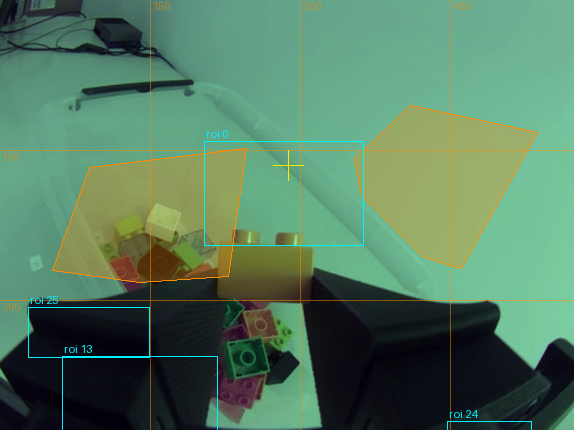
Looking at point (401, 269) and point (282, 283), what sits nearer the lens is point (282, 283).
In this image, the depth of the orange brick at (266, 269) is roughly 3 inches.
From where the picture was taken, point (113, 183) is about 9 inches away.
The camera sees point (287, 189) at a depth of 9 inches.
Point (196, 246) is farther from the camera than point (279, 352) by 2 inches.
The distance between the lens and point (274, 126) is 9 inches.
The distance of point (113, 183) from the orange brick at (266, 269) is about 8 inches.
